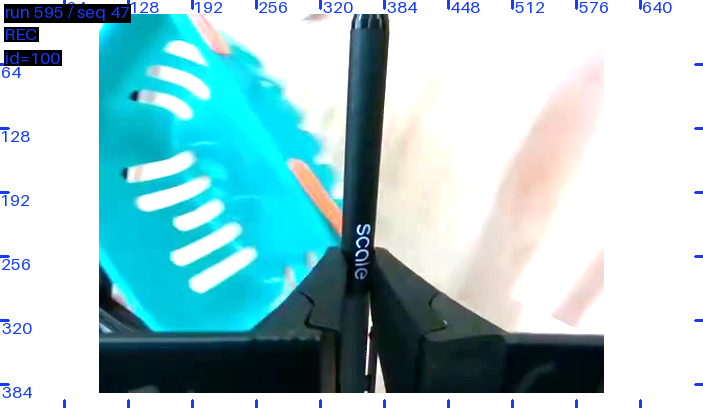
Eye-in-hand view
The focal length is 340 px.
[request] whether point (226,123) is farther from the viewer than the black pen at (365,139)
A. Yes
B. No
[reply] A. Yes
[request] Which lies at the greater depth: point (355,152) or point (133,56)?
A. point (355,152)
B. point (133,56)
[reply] B. point (133,56)
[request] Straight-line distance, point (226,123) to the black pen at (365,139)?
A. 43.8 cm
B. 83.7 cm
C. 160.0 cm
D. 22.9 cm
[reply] D. 22.9 cm
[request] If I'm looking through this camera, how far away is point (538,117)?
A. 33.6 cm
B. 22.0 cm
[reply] B. 22.0 cm
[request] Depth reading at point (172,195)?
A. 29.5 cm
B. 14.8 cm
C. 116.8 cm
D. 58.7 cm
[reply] A. 29.5 cm
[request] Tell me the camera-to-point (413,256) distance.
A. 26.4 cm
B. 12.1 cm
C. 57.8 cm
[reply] A. 26.4 cm
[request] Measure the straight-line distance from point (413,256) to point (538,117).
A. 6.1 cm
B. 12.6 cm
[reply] B. 12.6 cm
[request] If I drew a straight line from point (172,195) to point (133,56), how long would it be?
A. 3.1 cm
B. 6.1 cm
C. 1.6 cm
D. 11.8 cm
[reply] D. 11.8 cm
